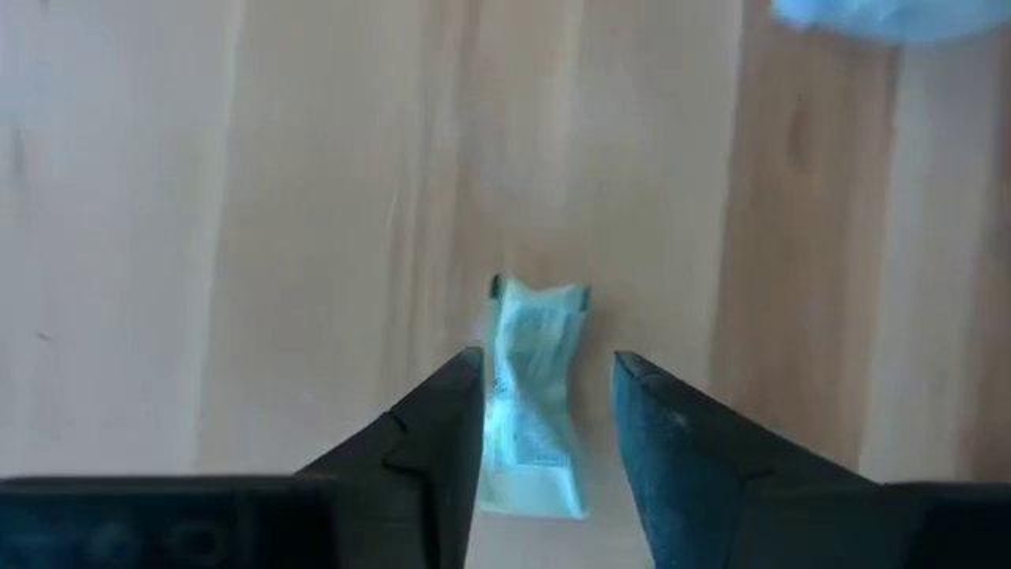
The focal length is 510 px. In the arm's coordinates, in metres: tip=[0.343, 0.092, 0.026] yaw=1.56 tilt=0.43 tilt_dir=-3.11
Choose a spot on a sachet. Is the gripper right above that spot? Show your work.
Sachet: pixel (529, 397)
Where the gripper would land: (550, 371)
Offset right in the picture ≈ -0.005 m
Offset up in the picture ≈ -0.006 m
Picture right, in the arm's axes = (cos(yaw), sin(yaw)) = (cos(1.56), sin(1.56)) = (0.011, 1.000)
Picture up, in the arm's axes = (-sin(yaw), cos(yaw)) = (-1.000, 0.011)
Move = offset right × picture right + offset up × picture up = -0.005 × (0.011, 1.000) + (-0.006) × (-1.000, 0.011) = (0.006, -0.005) m
New position = tip + move = (0.343, 0.092) + (0.006, -0.005) = (0.349, 0.087) m
Distance to move = √(0.006² + (-0.005)²) = 0.008 m
Lined up (within 0.02 m)? 0.008 < 0.02, so yes
